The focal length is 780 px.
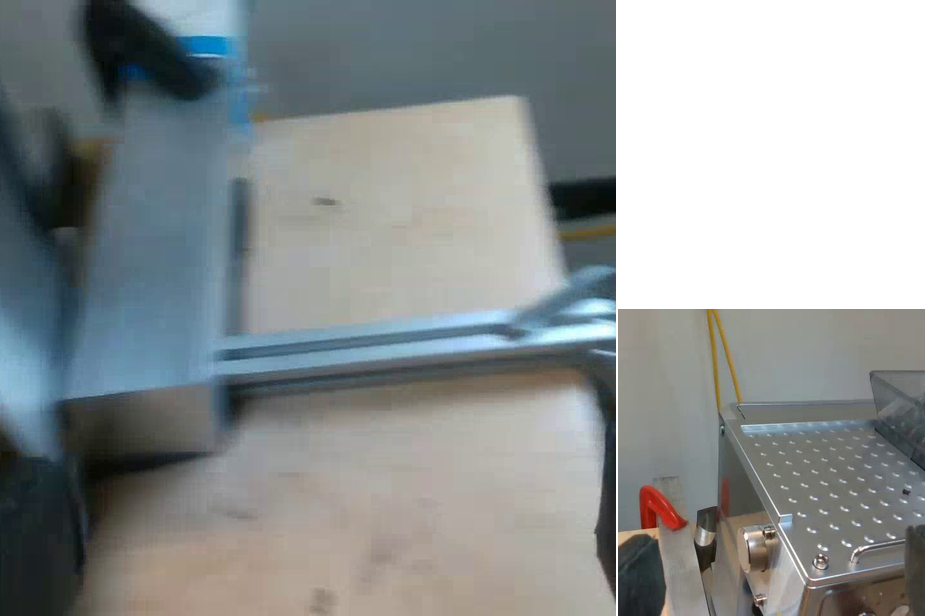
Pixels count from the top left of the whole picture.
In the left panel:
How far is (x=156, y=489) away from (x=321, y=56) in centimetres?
82.9

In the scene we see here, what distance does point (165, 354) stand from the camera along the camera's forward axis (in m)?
0.430

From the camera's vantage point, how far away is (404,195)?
23.39 inches

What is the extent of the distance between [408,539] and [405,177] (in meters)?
0.286

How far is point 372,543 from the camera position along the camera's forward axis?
17.20 inches

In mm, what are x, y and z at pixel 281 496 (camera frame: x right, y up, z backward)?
(-15, -111, -459)

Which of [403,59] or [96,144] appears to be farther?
[403,59]

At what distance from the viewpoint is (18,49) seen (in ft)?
2.699

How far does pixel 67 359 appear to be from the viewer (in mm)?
439

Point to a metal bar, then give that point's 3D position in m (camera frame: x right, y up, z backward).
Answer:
(412, 344), at (0.064, -0.022, -0.478)

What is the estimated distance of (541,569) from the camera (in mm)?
420

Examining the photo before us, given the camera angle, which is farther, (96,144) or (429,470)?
(96,144)

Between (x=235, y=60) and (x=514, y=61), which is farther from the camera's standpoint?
(x=514, y=61)

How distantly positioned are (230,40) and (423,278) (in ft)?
0.781

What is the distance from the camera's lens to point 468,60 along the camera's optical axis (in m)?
1.173

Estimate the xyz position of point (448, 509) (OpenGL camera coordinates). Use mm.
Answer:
(80, -114, -444)

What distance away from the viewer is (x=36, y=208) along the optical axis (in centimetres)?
46.1

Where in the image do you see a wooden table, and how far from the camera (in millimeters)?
(412, 218), 580 millimeters

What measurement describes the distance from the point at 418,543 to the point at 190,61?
363mm
